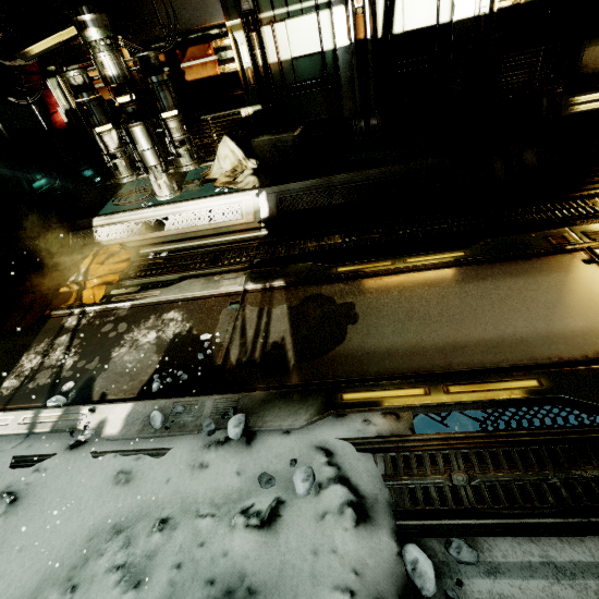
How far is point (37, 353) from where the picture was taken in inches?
155

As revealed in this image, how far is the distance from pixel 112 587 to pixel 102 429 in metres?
1.35

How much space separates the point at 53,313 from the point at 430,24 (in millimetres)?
6893

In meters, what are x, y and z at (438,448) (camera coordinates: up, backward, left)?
(-0.95, -2.20, -0.89)

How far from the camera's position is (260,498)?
2.07 meters

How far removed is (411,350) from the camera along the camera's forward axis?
291cm

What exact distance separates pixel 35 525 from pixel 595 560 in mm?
3270

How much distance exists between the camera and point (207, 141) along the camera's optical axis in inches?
264

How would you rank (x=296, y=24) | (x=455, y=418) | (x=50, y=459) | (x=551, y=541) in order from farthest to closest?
(x=296, y=24) → (x=455, y=418) → (x=50, y=459) → (x=551, y=541)

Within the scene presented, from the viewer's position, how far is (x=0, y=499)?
2.47 metres

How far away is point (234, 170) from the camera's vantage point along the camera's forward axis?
238 inches

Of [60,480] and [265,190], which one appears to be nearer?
[60,480]

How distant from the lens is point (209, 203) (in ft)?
18.0

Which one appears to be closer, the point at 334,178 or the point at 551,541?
the point at 551,541

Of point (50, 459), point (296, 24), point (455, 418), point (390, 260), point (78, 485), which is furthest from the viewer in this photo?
point (296, 24)

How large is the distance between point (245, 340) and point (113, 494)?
1580mm

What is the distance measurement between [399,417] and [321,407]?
0.56m

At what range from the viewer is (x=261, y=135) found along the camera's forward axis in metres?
5.89

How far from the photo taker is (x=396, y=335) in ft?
10.0

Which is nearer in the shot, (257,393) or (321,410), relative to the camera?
(321,410)

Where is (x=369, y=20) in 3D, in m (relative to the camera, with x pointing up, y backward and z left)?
(4.35, -5.47, -1.10)

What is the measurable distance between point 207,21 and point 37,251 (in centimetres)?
468

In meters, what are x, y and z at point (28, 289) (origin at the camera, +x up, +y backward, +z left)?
(0.14, -5.00, 3.83)
